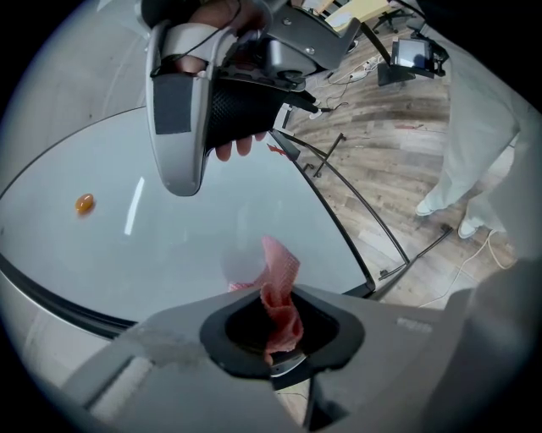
Compared with the point at (x=344, y=230), is the point at (x=299, y=131) closer to the camera? Reply YES or NO.
NO
What's the distance from my viewpoint to the point at (x=309, y=277)? Use a full sentence.
Seen from the camera, the point at (x=309, y=277) lies at a depth of 153 mm.
Camera distance of the point at (x=389, y=178)? Use a full sentence.
In camera coordinates, the point at (x=389, y=178) has a depth of 750 mm.
